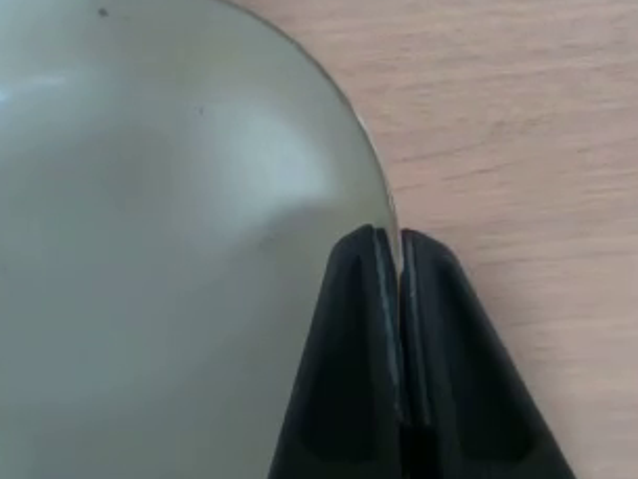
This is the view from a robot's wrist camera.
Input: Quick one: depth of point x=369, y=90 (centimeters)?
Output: The distance between the lens and point x=369, y=90 is 18.6 cm.
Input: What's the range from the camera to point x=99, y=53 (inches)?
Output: Point x=99, y=53 has a depth from the camera of 6.9 in.
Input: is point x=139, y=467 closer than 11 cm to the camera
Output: Nope.
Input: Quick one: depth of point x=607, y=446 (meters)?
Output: The distance from the camera to point x=607, y=446 is 0.146 m.
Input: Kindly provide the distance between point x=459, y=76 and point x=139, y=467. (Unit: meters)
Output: The direct distance between point x=459, y=76 and point x=139, y=467 works out to 0.127 m.
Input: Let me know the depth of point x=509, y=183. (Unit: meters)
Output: In this image, the depth of point x=509, y=183 is roughly 0.171 m.
